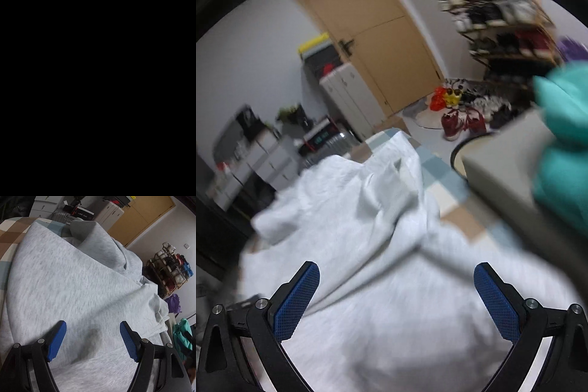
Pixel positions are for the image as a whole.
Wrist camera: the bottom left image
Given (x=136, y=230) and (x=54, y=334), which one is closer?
(x=54, y=334)

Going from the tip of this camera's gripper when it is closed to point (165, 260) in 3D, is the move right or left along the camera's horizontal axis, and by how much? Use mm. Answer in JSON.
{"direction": "right", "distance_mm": 1000}

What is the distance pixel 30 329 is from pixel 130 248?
2.448m

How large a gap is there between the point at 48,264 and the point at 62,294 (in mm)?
44

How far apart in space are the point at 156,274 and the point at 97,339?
1.445 metres

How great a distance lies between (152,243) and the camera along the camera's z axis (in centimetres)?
151.2

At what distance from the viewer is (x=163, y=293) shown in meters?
1.101

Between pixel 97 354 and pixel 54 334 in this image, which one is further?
pixel 97 354

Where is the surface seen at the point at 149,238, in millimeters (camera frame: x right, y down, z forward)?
(1170, -1251, 1571)

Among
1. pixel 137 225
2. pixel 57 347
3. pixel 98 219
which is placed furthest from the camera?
pixel 137 225

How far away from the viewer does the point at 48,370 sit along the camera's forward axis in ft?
0.119

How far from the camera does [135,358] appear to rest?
60 millimetres

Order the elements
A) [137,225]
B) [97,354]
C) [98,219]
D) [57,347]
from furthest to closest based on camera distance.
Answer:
[137,225] → [98,219] → [97,354] → [57,347]

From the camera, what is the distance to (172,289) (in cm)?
98.8

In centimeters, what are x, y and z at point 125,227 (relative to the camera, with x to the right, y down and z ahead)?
(59.8, -140.2, 152.0)

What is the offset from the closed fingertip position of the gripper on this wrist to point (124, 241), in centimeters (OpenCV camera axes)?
(64.6, -127.3, 174.1)

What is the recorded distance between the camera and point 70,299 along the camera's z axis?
0.376 feet

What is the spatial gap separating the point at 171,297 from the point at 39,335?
4.648 feet

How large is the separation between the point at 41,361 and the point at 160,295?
1461 millimetres

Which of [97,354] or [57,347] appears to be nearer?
[57,347]

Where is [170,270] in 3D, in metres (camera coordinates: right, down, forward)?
(0.994, -0.335, 0.962)

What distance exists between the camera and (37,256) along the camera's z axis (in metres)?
0.095

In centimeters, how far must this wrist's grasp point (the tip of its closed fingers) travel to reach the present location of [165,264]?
141.4

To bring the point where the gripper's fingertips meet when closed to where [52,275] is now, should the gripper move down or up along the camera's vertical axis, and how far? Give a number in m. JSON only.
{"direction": "up", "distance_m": 0.064}

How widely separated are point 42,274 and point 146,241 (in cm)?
226.9

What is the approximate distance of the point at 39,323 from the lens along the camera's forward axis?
8.2 cm

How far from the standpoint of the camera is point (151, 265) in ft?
4.268
